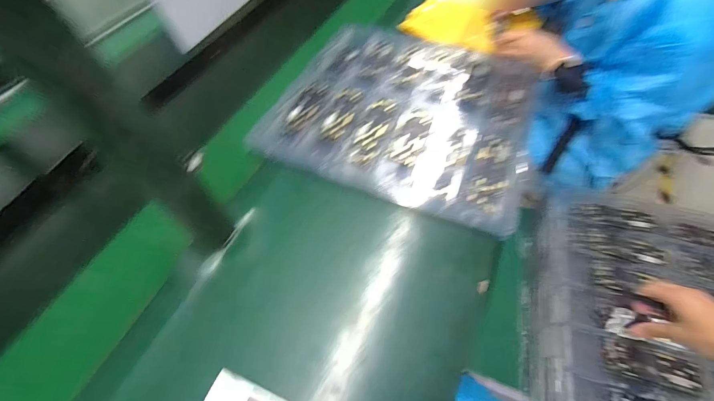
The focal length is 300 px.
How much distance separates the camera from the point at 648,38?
1.578 feet

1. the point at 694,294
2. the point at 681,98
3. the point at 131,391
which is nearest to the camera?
the point at 131,391

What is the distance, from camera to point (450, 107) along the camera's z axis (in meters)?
0.553

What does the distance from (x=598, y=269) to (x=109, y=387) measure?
0.735 metres

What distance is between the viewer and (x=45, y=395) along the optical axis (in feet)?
1.363

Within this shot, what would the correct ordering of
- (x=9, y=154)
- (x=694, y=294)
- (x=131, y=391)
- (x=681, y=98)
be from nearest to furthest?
(x=131, y=391)
(x=694, y=294)
(x=681, y=98)
(x=9, y=154)

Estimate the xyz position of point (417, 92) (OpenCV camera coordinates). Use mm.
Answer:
(113, -204, 573)

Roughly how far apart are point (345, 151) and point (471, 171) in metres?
0.205

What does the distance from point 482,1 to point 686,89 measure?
16.84 inches

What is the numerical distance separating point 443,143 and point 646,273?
422mm

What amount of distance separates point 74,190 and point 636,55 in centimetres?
96.0

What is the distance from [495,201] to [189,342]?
18.00 inches

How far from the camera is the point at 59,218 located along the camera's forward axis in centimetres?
50.2

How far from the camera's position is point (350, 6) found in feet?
2.455

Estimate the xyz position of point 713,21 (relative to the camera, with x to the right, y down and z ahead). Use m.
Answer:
(0.497, -0.249, 0.425)

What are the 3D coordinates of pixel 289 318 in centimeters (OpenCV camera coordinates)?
(-9.5, 16.6, 43.0)

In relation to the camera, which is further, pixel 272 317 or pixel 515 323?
pixel 515 323

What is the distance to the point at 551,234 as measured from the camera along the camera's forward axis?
565 mm

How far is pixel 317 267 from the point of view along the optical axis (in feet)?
1.491

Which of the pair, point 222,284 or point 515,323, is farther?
point 515,323

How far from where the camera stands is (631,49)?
503 millimetres

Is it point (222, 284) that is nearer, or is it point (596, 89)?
point (222, 284)

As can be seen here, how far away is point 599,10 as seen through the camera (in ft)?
1.930
